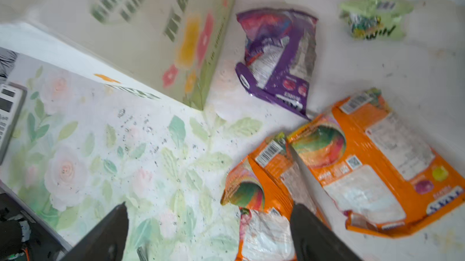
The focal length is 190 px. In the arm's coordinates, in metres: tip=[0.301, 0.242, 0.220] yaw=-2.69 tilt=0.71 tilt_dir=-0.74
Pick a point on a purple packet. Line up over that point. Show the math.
Purple packet: pixel (273, 73)
Where the gripper would land: (246, 170)
Gap right in the picture: about 0.040 m
Gap up in the picture: about 0.117 m
Picture right, in the arm's axes = (cos(yaw), sin(yaw)) = (cos(-2.69), sin(-2.69)) = (-0.900, -0.436)
Picture up, in the arm's axes = (-sin(yaw), cos(yaw)) = (0.436, -0.900)
Move = gap right * picture right + gap up * picture up = 0.040 * (-0.900, -0.436) + 0.117 * (0.436, -0.900) = (0.015, -0.123) m
Target = tip + move = (0.301, 0.242) + (0.015, -0.123) = (0.316, 0.119) m
Distance to move = sqrt(0.015^2 + (-0.123)^2) = 0.124 m
Lined up to begin with (within 0.02 m)? 0.124 >= 0.02, so no
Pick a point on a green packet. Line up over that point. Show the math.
Green packet: pixel (374, 14)
Where the gripper would land: (246, 170)
Gap right in the picture: about 0.158 m
Gap up in the picture: about 0.175 m
Picture right, in the arm's axes = (cos(yaw), sin(yaw)) = (cos(-2.69), sin(-2.69)) = (-0.900, -0.436)
Picture up, in the arm's axes = (-sin(yaw), cos(yaw)) = (0.436, -0.900)
Move = gap right * picture right + gap up * picture up = 0.158 * (-0.900, -0.436) + 0.175 * (0.436, -0.900) = (-0.066, -0.226) m
Target = tip + move = (0.301, 0.242) + (-0.066, -0.226) = (0.235, 0.016) m
Distance to move = sqrt((-0.066)^2 + (-0.226)^2) = 0.235 m
Lined up to begin with (within 0.02 m)? 0.235 >= 0.02, so no
